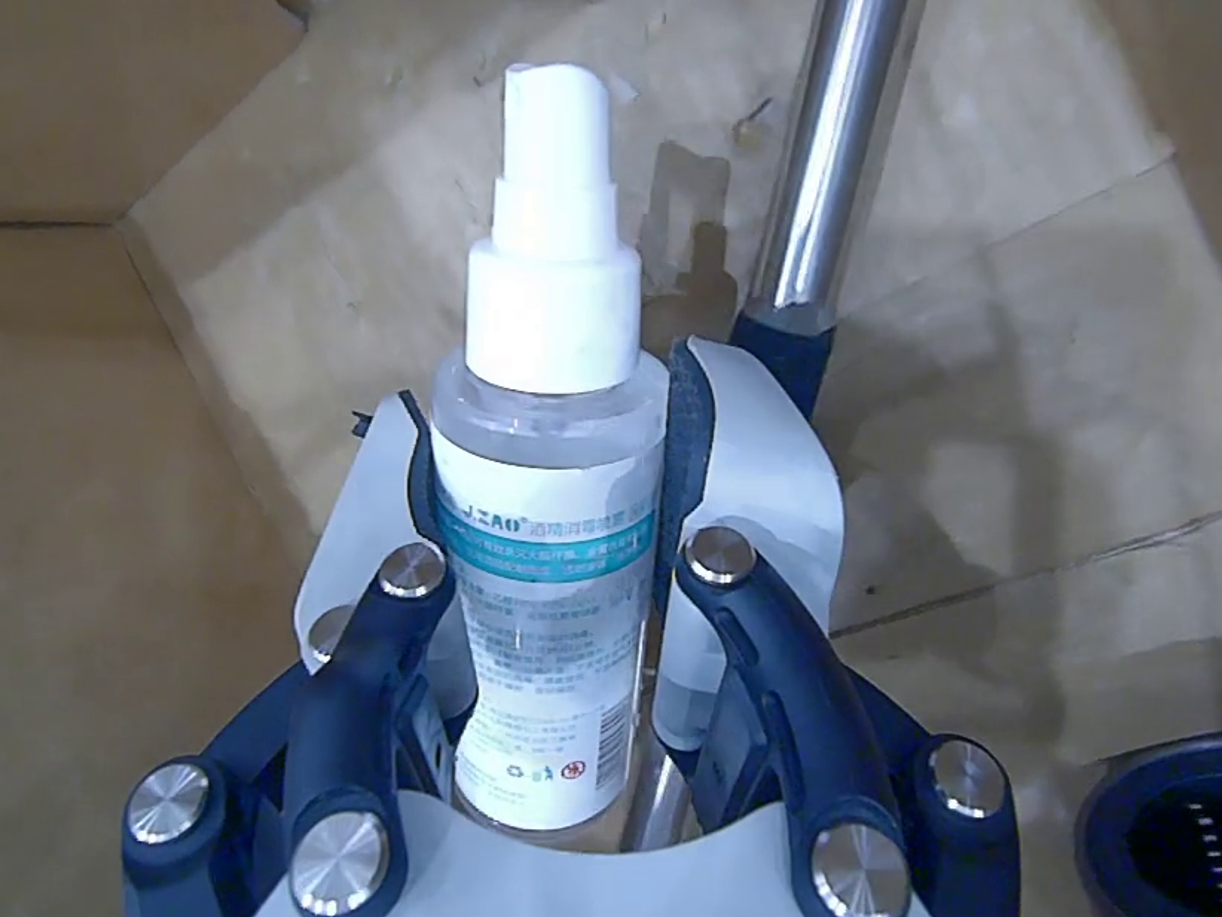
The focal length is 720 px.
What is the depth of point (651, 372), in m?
0.11
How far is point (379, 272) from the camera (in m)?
0.17
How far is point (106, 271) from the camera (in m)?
0.18
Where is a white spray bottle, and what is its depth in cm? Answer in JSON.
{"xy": [550, 412], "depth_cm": 9.9}
